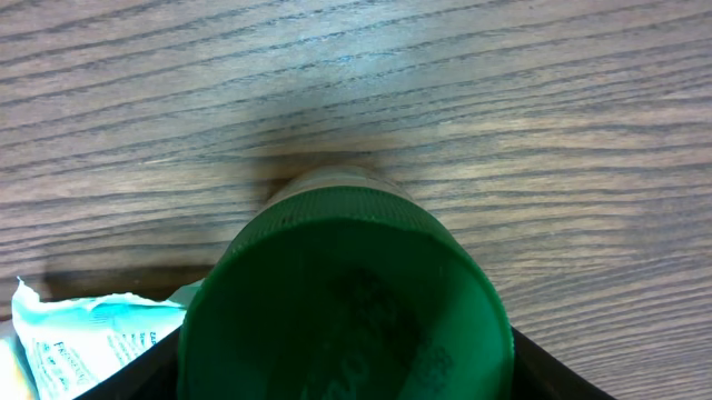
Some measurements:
> For a student exercise: find the displacement, in the gripper frame, from the fingertips to the green-lidded jar. Use metres.
To touch the green-lidded jar, the robot must shift its gripper 0.001 meters to the left, 0.027 meters up and 0.022 meters back.
